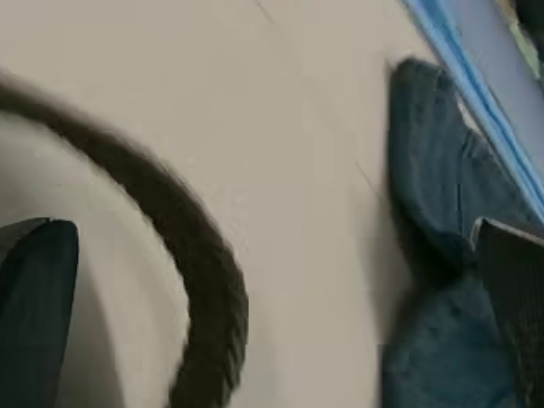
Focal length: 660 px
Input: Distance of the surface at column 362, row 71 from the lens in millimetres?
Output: about 272 millimetres
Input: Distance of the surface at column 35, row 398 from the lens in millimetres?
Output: about 75 millimetres
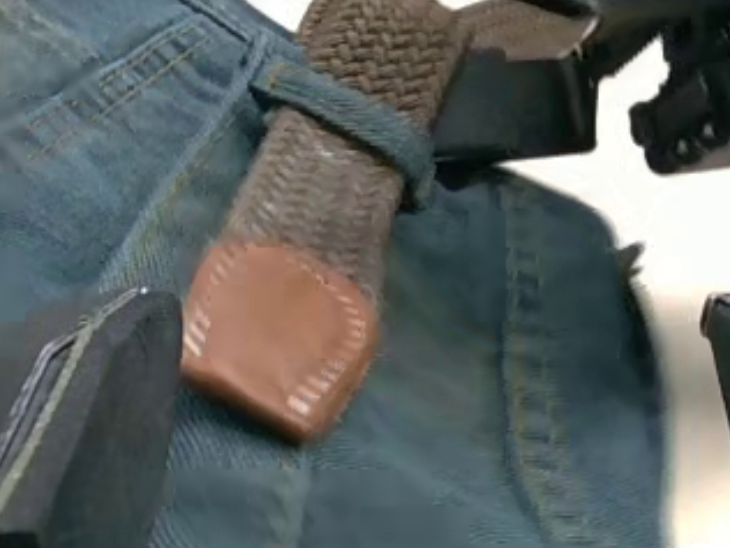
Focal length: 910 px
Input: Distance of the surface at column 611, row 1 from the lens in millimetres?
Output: about 159 millimetres
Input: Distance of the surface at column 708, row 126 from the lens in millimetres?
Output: about 204 millimetres
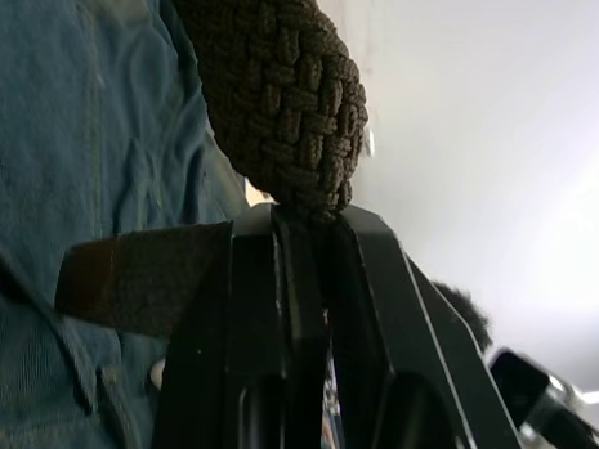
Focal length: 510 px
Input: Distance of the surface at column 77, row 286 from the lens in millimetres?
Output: about 114 millimetres
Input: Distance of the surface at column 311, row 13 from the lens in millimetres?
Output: about 80 millimetres
